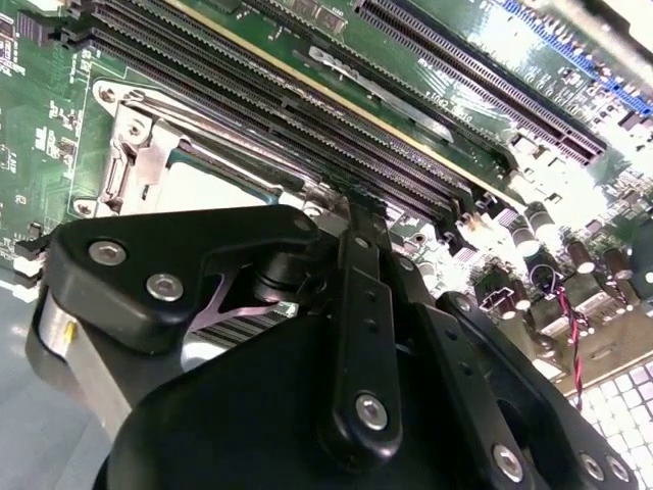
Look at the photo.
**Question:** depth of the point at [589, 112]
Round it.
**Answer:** About 13 centimeters

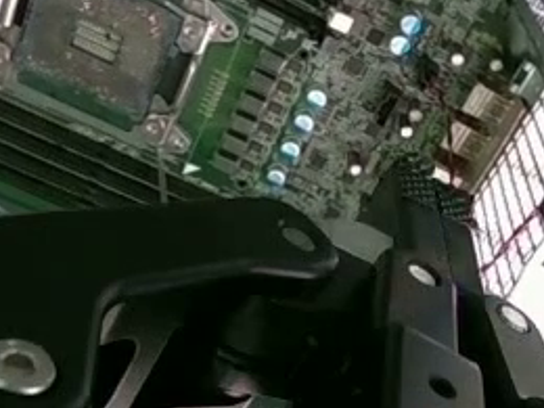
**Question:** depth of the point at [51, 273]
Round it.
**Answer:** About 9 centimeters

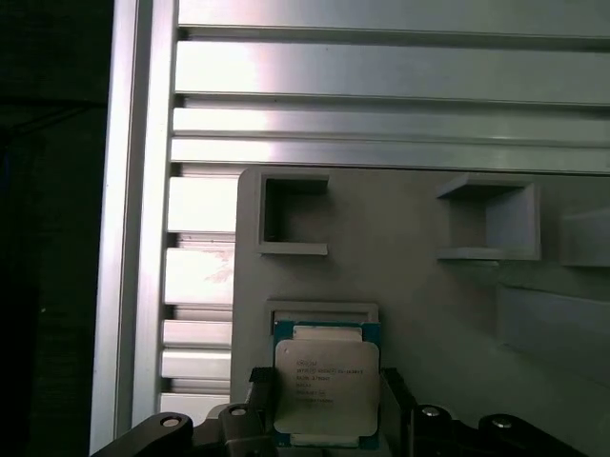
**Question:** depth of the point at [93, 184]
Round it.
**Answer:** About 106 centimeters

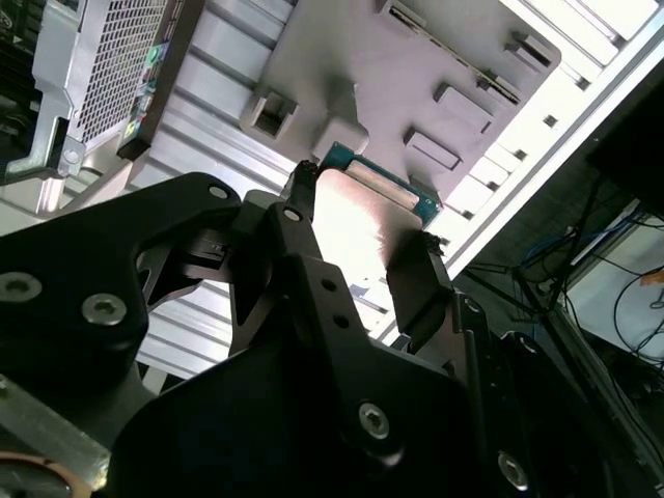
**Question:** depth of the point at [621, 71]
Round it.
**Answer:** About 36 centimeters

